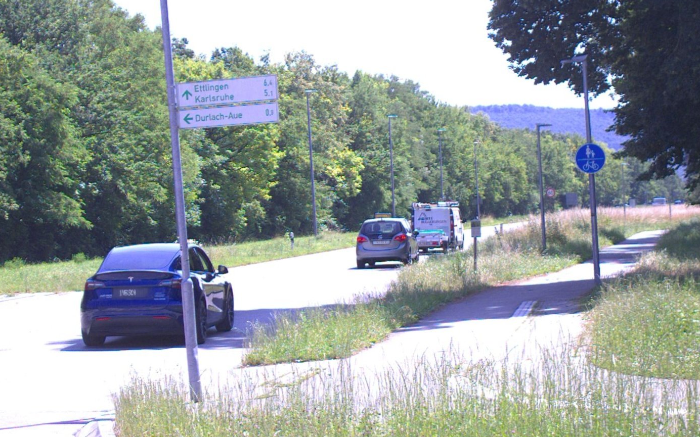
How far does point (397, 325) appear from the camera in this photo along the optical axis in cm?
2506

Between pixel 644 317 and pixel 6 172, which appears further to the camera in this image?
pixel 6 172

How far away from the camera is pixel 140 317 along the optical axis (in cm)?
2617

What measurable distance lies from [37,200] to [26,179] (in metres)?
1.50

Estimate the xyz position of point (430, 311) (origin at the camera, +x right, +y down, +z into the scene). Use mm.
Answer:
(1307, 1516, 28392)

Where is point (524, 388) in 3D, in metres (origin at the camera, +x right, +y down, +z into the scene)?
(1.06, 1.03, 10.59)

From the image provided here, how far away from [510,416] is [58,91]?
69.7 metres

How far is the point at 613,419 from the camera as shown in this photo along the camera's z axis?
888cm

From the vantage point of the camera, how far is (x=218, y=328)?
30.0 meters

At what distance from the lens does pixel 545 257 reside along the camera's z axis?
1827 inches

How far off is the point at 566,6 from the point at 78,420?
24.2 m

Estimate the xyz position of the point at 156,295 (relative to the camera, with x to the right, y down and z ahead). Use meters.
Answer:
(-2.94, 1.16, 26.20)

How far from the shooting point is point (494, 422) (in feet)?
31.6

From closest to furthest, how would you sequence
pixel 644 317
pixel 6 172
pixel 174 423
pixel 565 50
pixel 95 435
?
pixel 174 423 → pixel 95 435 → pixel 644 317 → pixel 565 50 → pixel 6 172

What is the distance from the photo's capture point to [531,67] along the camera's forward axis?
1511 inches

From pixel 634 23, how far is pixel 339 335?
2217 centimetres

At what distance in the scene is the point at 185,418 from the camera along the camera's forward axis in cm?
1155

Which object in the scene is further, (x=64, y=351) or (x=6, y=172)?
(x=6, y=172)

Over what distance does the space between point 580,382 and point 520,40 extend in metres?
29.1

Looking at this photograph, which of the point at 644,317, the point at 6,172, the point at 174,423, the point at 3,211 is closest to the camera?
the point at 174,423

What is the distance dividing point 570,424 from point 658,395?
3.24ft

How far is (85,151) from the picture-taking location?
7933cm

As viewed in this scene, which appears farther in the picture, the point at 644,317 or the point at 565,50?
the point at 565,50
